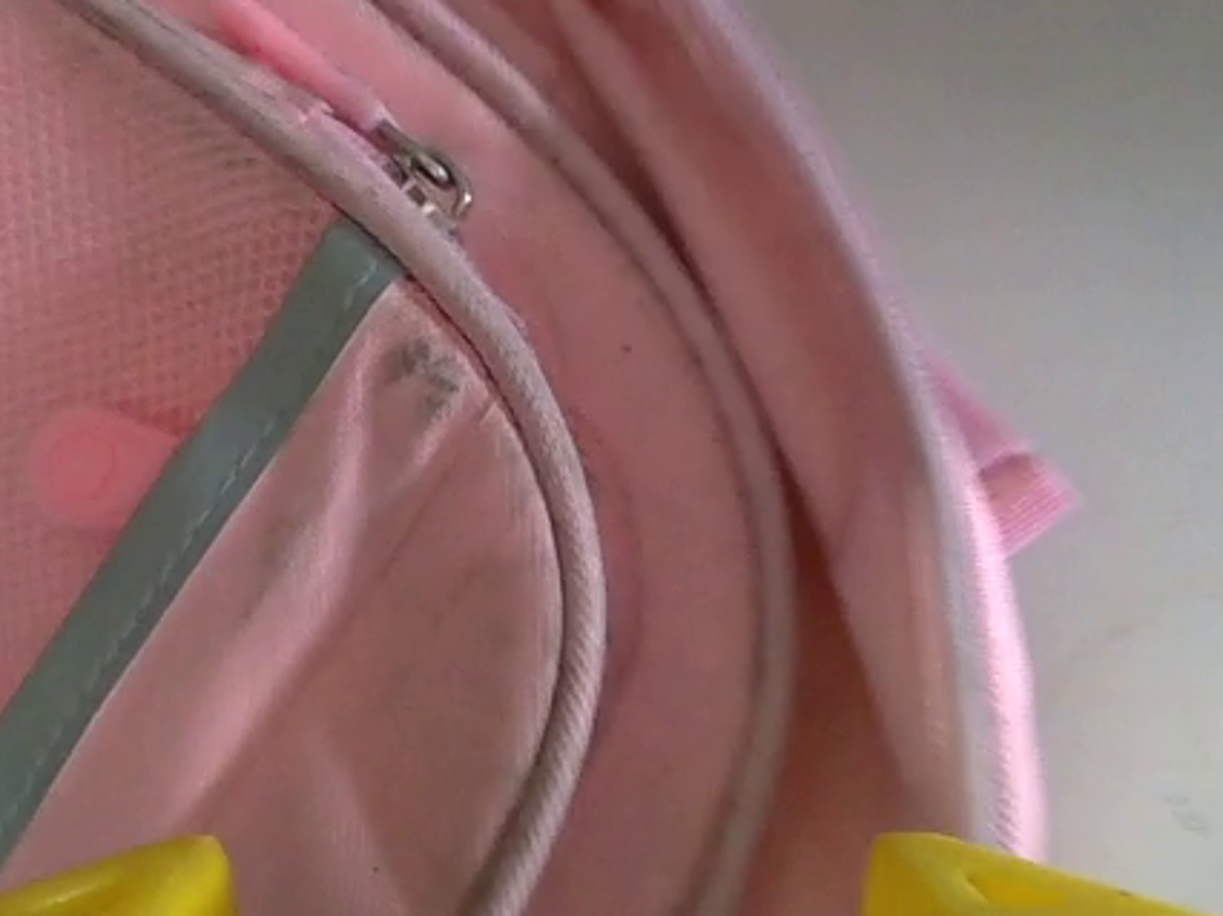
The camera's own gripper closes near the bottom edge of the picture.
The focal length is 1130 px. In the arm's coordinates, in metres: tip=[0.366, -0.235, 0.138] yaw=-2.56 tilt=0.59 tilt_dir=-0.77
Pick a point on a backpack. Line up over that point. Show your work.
Backpack: pixel (340, 383)
Where the gripper would land: (645, 729)
Error right in the picture ≈ -0.027 m
Error up in the picture ≈ 0.049 m
Picture right, in the arm's axes = (cos(yaw), sin(yaw)) = (cos(-2.56), sin(-2.56)) = (-0.836, -0.549)
Picture up, in the arm's axes = (-sin(yaw), cos(yaw)) = (0.549, -0.836)
Move = error right × picture right + error up × picture up = -0.027 × (-0.836, -0.549) + 0.049 × (0.549, -0.836) = (0.049, -0.026) m
Goal = tip + move = (0.366, -0.235) + (0.049, -0.026) = (0.415, -0.261) m
Length of the move = √(0.049² + (-0.026)²) = 0.055 m
Already lined up (within 0.02 m)? 0.055 ≥ 0.02, so no
